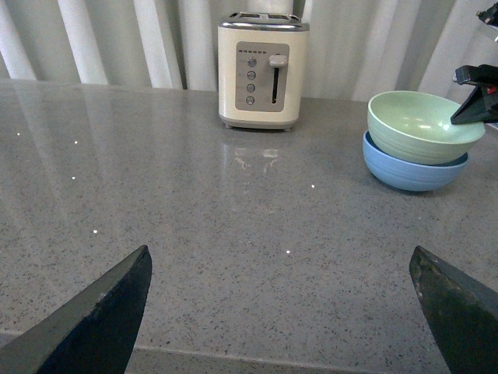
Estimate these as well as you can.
Compared with the jaws, the green bowl at 410,126 is off to the right.
The horizontal offset in the image from the tool tip to the blue bowl at 401,174 is 18.2 cm to the right.
The blue bowl at 401,174 lies ahead of the gripper tips, along the gripper axis, by 26.6 cm.
